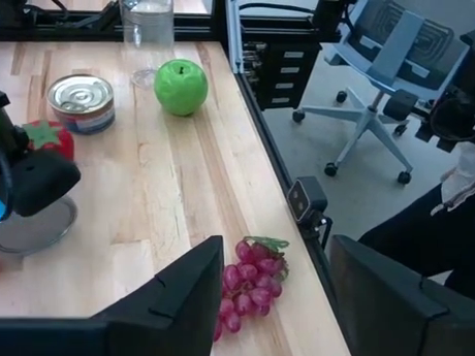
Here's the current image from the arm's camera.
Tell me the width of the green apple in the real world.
3.1 in
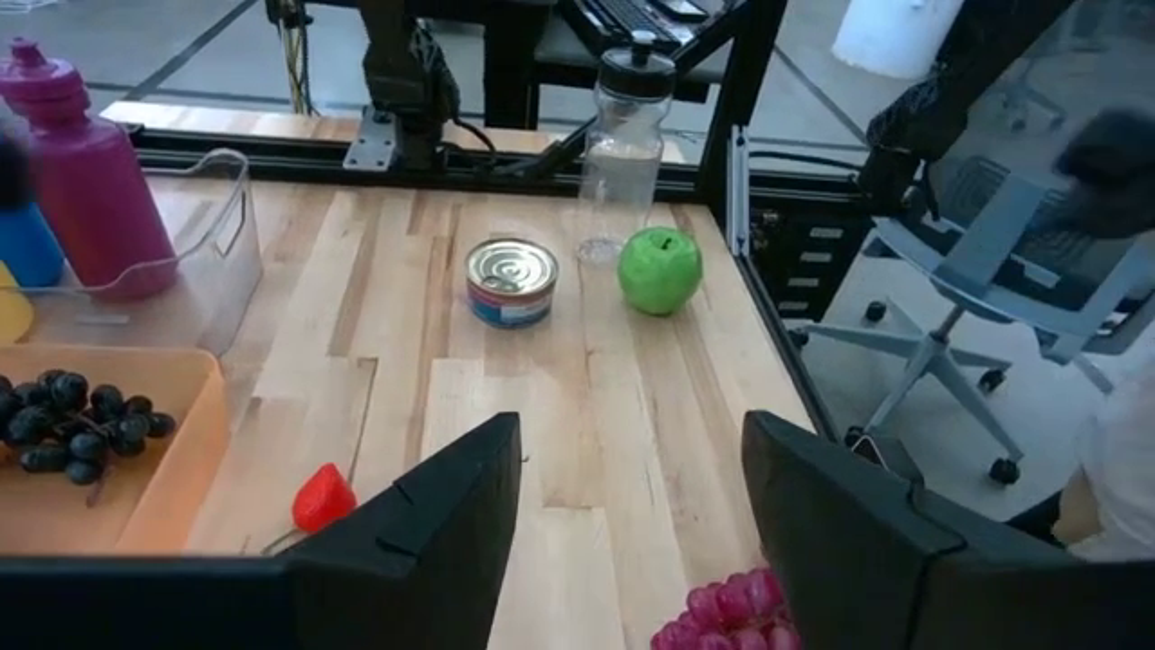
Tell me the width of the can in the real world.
3.0 in
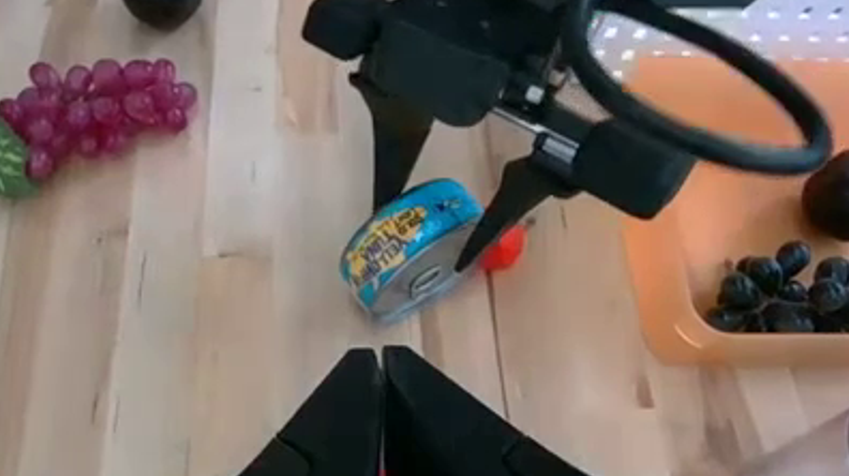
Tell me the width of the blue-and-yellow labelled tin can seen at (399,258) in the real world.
3.1 in
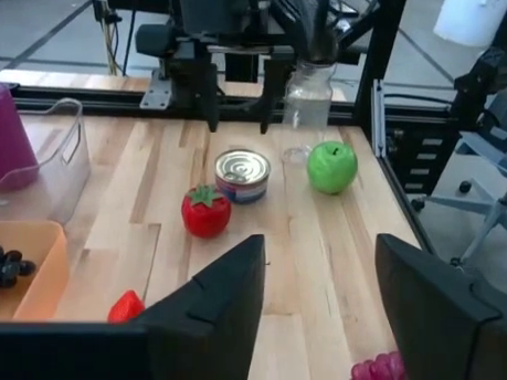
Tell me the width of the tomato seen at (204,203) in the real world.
2.4 in
